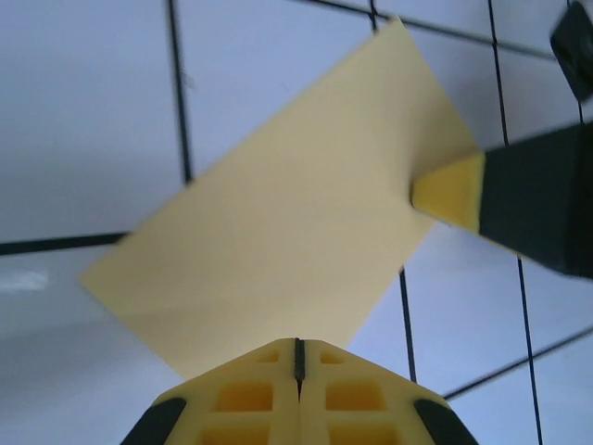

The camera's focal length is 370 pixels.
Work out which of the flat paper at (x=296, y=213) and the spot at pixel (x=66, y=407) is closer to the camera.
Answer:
The spot at pixel (x=66, y=407)
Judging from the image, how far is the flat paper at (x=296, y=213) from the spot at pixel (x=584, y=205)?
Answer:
11.4 cm
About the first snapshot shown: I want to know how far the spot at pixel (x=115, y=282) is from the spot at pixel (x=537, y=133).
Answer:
27.1 cm
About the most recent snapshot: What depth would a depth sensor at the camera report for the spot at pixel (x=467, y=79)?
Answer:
21.6 cm
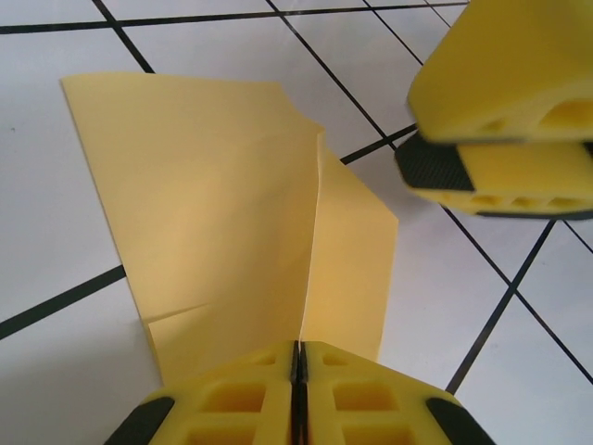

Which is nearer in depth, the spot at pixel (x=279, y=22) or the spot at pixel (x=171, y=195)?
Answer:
The spot at pixel (x=171, y=195)
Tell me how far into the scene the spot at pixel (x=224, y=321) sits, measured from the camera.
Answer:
11.4 cm
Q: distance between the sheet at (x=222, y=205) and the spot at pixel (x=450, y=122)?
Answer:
8.2 cm
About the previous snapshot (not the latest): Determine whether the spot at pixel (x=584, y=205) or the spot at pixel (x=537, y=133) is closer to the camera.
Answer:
The spot at pixel (x=584, y=205)
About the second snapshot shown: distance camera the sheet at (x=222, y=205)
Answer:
13.4 cm
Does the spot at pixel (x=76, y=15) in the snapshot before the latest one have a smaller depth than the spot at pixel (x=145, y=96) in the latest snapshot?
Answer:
Yes
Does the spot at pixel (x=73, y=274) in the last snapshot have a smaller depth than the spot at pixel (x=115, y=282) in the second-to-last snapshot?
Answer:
Yes
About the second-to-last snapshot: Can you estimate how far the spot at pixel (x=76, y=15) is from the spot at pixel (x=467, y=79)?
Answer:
20.0 cm
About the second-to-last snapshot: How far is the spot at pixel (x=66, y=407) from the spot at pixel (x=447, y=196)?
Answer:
16.6 cm
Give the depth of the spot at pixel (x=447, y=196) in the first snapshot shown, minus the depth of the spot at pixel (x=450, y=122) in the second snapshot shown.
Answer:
8.6 cm
